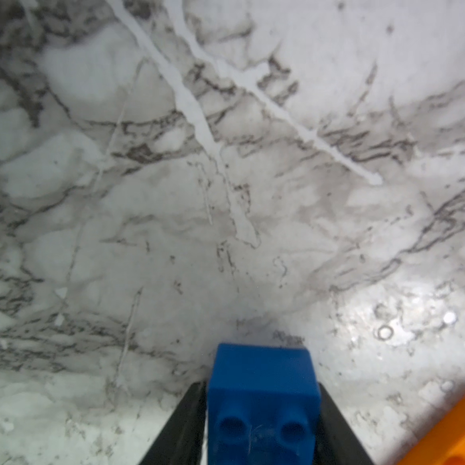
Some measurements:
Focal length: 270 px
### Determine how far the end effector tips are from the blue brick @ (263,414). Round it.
~0.03 m

